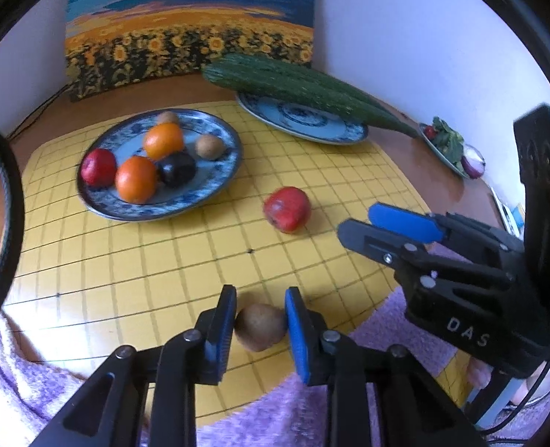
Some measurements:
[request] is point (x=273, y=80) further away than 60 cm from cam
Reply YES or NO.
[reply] NO
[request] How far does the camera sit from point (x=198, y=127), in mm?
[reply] It's about 205 mm away.
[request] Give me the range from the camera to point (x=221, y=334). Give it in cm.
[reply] 7.7 cm or so.
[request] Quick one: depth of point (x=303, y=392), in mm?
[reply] I'd estimate 90 mm.
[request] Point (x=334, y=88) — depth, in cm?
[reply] 26.1 cm, roughly.
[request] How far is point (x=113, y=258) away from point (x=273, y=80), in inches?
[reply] 9.4 in or so.
